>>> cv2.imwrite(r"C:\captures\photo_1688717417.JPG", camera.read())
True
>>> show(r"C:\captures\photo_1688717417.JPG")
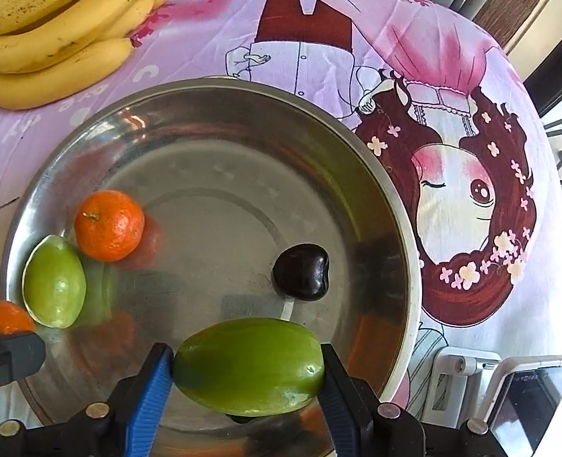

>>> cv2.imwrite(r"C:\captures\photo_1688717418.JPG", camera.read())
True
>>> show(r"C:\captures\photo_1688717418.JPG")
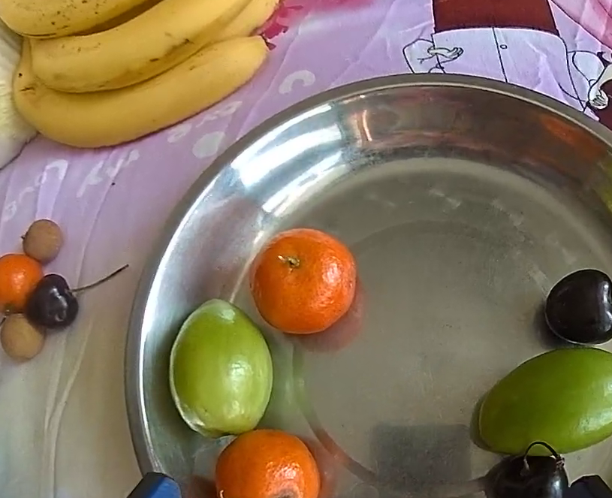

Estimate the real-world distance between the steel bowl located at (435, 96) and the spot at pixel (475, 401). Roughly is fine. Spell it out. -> Thirteen centimetres
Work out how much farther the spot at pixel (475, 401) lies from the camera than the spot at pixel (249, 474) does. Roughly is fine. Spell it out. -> Two centimetres
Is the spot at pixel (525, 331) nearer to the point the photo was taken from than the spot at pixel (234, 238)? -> Yep
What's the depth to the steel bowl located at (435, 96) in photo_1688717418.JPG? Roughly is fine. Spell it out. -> Nineteen centimetres
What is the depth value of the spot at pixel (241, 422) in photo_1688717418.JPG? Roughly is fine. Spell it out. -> Fifteen centimetres
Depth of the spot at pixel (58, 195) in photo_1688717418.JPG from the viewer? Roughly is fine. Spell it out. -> Twenty-six centimetres
